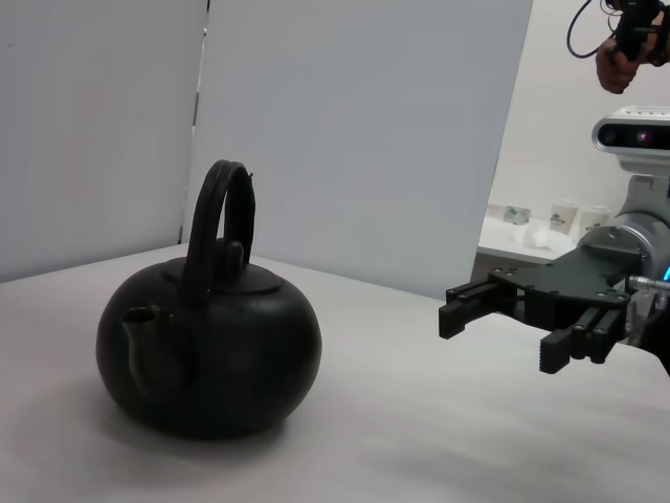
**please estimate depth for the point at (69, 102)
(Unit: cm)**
60.1 centimeters.

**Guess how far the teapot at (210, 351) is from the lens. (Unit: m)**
0.323 meters.

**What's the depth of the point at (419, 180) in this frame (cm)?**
76.7 centimeters.

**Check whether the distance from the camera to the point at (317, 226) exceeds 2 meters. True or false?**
False.

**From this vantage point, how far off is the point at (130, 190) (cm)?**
72.3 centimeters.

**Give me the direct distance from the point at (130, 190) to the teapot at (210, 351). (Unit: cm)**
44.9 centimeters.

